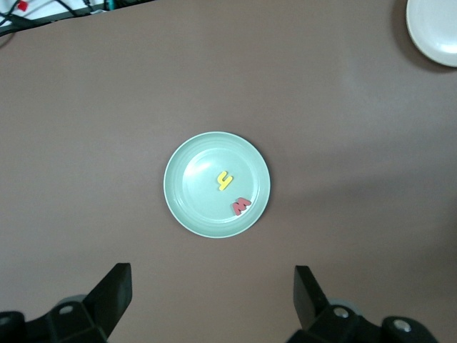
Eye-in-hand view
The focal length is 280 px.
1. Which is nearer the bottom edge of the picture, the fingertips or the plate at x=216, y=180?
the fingertips
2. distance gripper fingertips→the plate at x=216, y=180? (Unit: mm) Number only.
373
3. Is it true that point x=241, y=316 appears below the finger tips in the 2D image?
yes
